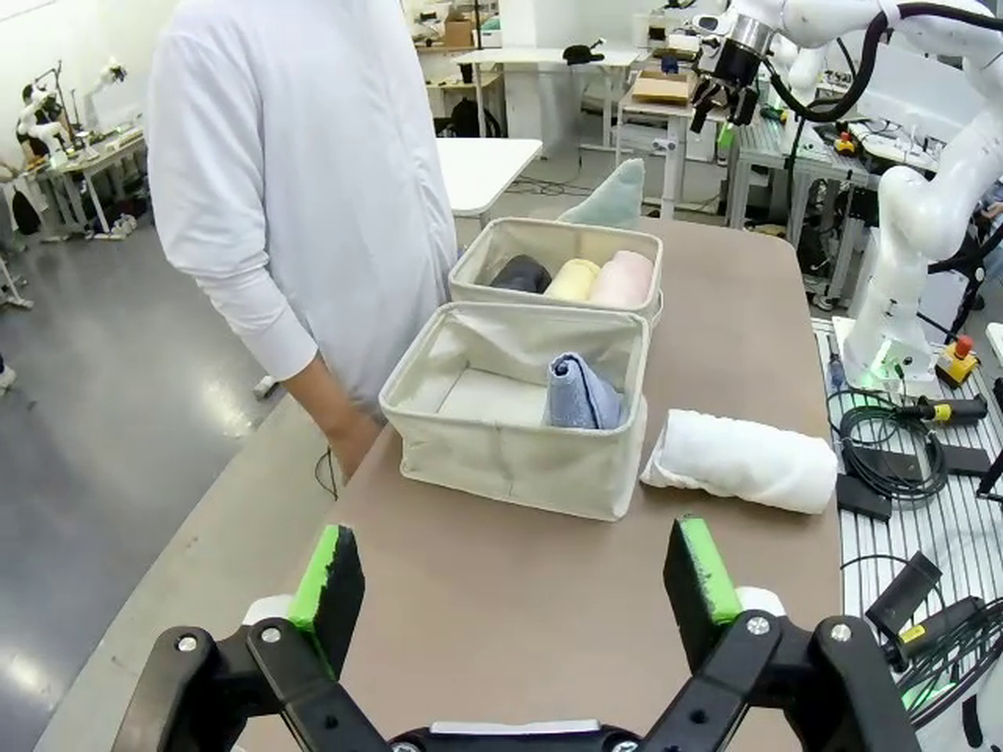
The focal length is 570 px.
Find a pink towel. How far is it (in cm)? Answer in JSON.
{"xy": [621, 285], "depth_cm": 80.1}
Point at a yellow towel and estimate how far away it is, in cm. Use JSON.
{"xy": [572, 282], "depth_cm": 83.2}
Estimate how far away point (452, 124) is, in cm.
379.6
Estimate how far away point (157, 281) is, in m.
3.062
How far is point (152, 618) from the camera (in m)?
1.411
